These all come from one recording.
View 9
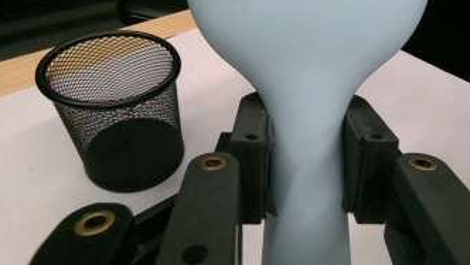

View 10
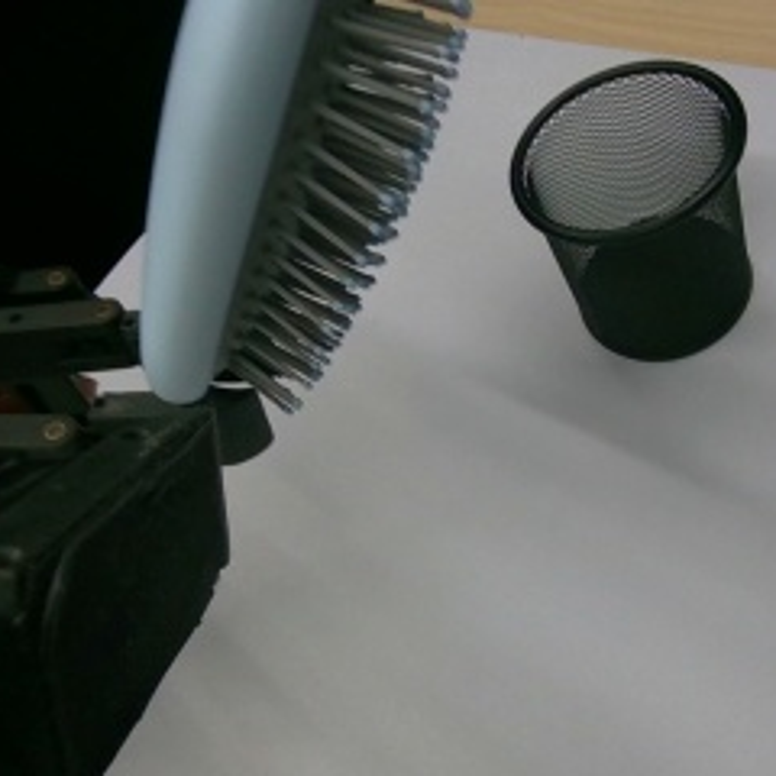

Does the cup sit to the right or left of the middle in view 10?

right

